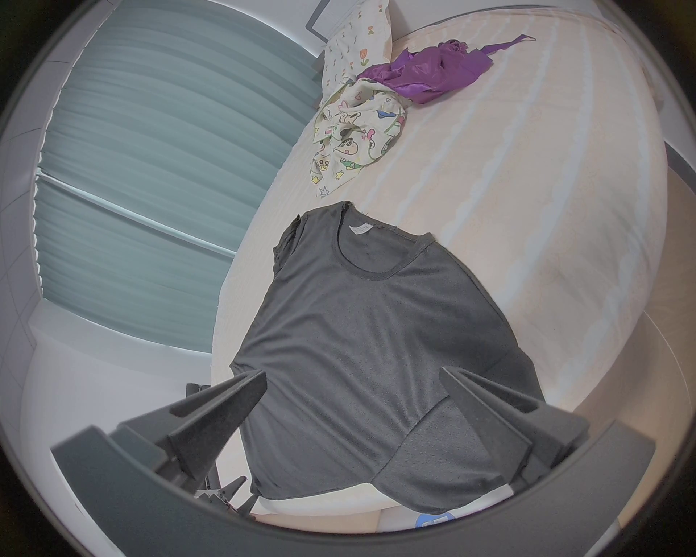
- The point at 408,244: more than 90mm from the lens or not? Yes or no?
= Yes
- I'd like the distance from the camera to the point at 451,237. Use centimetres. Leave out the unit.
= 16.8
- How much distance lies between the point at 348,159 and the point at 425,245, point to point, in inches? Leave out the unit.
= 9.6
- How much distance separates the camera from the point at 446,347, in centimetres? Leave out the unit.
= 13.9
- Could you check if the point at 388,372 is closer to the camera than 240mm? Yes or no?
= Yes
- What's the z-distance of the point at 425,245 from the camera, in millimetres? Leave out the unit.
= 181
